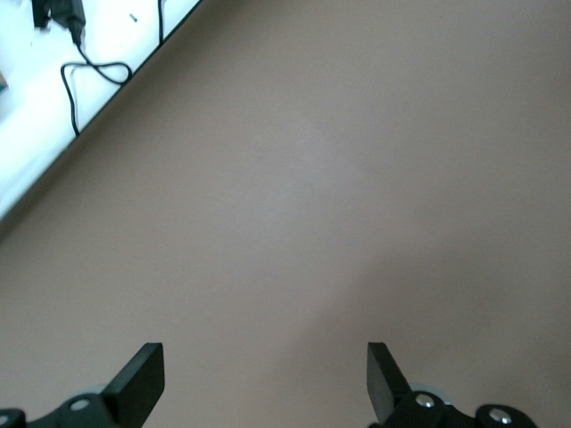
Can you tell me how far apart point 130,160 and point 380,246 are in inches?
17.99

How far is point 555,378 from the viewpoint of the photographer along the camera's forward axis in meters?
0.533

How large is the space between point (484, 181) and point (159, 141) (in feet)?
1.792

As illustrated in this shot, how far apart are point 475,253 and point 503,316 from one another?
0.107 meters

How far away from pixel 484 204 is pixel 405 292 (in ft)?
0.619

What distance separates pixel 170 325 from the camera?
600 mm

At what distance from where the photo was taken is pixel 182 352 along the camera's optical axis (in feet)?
1.959

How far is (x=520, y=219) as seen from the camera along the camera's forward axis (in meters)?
0.540

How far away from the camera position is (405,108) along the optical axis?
561 millimetres

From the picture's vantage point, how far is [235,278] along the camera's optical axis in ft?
1.929

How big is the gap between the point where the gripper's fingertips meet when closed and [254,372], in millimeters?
466

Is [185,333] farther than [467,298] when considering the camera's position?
Yes

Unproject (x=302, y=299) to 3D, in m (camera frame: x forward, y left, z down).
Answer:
(0.575, -0.023, 0.135)

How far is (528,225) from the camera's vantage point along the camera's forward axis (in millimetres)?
539

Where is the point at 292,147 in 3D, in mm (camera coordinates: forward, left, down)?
(580, -7, -118)

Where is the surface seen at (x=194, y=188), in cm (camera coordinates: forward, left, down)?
(59.7, 16.3, -5.1)

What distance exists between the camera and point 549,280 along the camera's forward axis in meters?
0.535

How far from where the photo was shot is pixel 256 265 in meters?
0.584

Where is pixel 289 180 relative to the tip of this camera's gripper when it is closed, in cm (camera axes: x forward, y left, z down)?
(41.5, -1.2, -12.5)

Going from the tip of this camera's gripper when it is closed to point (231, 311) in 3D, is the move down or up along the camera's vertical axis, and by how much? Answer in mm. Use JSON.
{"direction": "down", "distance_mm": 97}

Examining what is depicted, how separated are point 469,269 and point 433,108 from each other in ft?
0.872

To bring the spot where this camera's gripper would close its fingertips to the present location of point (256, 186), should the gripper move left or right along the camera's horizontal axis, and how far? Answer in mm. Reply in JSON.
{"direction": "left", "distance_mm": 43}

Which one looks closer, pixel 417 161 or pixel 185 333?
pixel 417 161

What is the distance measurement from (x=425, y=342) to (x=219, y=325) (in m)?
0.340
